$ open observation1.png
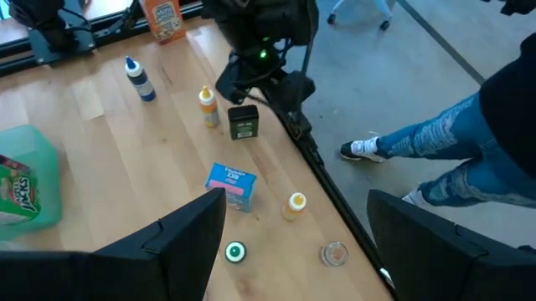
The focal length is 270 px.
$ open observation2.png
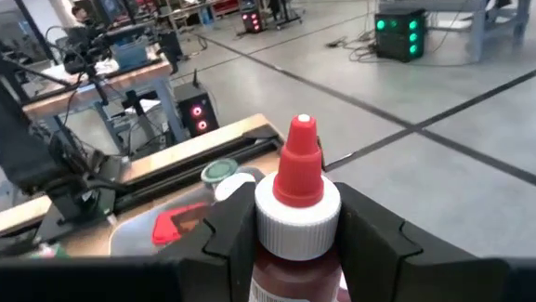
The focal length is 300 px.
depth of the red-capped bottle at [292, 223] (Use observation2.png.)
83mm.
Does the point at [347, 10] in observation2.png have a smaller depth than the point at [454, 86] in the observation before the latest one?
No.
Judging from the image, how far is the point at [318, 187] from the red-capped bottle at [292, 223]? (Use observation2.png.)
13mm.
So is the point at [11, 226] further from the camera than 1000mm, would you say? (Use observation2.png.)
No.
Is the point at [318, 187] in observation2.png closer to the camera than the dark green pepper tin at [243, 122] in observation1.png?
Yes.
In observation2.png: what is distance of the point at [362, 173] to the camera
1784mm.
